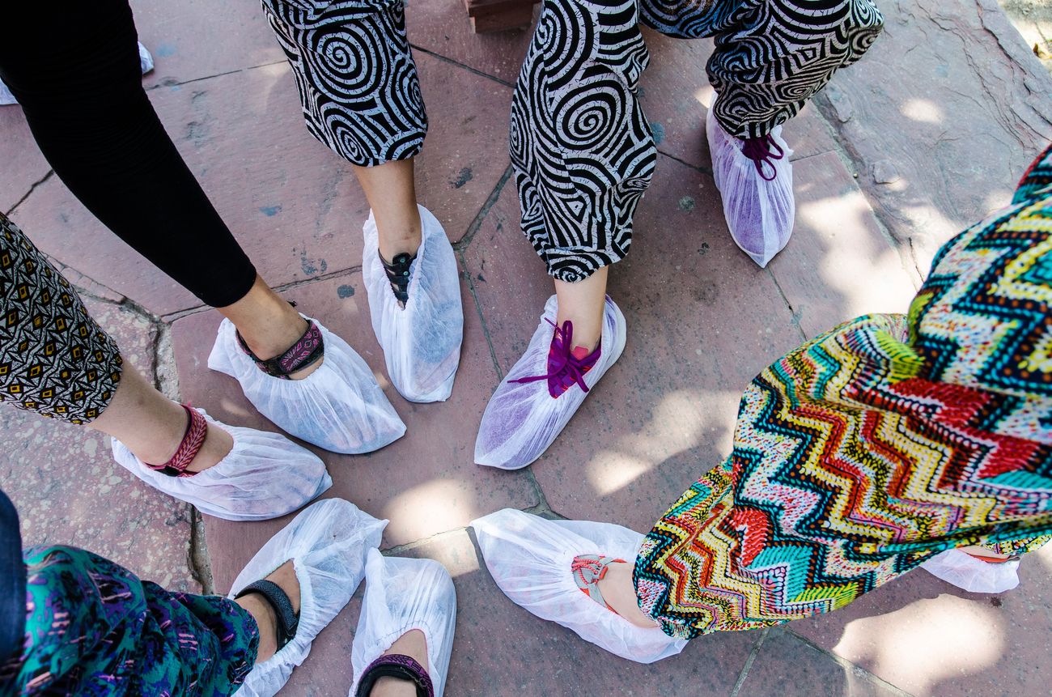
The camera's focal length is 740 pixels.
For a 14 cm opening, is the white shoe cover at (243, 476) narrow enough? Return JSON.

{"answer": true}

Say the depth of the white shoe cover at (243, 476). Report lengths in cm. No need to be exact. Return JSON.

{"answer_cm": 84}

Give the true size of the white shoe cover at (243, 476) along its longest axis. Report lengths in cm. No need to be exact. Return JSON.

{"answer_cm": 25}

